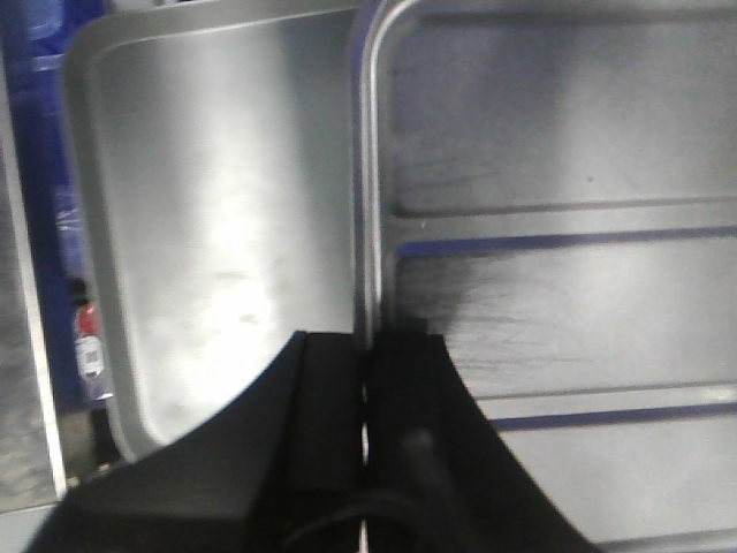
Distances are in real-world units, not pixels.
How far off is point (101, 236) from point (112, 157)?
4.3 centimetres

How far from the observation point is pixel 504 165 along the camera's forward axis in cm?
13.0

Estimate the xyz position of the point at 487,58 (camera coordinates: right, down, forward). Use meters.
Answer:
(0.029, -0.042, 0.124)

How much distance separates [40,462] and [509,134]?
0.283m

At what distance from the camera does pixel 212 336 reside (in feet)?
0.980

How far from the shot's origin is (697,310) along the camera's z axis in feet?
0.458

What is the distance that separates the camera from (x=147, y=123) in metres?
0.311

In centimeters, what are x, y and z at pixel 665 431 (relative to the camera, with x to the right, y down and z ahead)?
(7.9, 4.6, 14.6)

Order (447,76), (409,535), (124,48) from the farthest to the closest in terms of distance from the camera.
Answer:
(124,48), (447,76), (409,535)

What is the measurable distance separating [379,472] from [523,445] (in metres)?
0.085

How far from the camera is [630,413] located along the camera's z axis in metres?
0.145

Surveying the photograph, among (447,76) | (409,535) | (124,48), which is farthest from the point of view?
(124,48)

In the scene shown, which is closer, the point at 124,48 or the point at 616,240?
the point at 616,240

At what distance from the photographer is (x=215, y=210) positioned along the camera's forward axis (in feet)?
0.995

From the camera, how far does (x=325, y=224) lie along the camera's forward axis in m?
0.295

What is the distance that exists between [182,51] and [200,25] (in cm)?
1.6

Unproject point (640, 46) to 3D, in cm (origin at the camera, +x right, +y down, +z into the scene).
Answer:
(6.3, -4.5, 12.8)

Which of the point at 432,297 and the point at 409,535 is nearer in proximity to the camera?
the point at 409,535

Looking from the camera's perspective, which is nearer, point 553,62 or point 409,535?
point 409,535

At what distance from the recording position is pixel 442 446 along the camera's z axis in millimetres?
76

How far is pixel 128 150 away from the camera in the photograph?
310 mm

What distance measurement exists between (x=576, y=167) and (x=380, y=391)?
7.4cm

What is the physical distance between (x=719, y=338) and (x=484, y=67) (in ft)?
0.288
